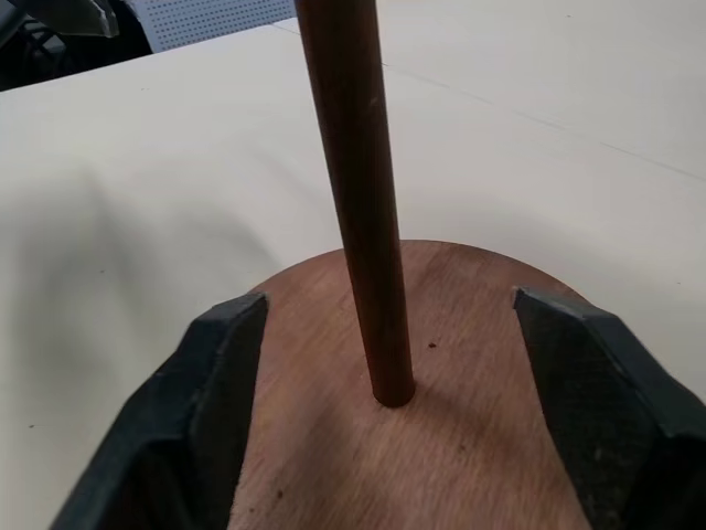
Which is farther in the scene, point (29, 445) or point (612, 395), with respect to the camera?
point (29, 445)

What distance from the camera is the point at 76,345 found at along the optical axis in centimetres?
19.8

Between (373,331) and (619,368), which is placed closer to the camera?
(619,368)

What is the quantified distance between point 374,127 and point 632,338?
0.06 meters

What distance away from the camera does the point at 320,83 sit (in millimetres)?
68

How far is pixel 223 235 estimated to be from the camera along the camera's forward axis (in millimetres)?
246

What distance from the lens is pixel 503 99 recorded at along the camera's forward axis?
0.34m

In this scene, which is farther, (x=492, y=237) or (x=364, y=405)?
(x=492, y=237)

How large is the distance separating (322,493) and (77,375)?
0.446ft

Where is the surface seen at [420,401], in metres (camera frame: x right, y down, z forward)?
(0.020, 0.037, 0.117)

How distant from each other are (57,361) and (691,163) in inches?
13.65

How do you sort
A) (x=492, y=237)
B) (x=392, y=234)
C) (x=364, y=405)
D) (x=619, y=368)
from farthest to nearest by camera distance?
(x=492, y=237), (x=364, y=405), (x=392, y=234), (x=619, y=368)

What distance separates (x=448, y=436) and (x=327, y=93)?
8.6cm

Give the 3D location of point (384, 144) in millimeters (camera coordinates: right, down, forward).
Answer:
(7, -21, 77)

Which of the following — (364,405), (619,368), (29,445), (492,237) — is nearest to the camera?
(619,368)

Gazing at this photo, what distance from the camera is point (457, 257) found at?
15.5cm

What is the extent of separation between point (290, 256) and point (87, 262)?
121mm

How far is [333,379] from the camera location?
125 millimetres

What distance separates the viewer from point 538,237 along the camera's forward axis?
21.2cm

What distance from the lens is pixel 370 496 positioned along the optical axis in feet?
0.33

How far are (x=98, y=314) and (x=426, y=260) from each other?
16.3 cm

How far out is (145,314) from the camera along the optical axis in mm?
209

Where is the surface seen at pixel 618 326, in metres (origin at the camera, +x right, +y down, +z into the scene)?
(0.046, 0.011, 0.073)
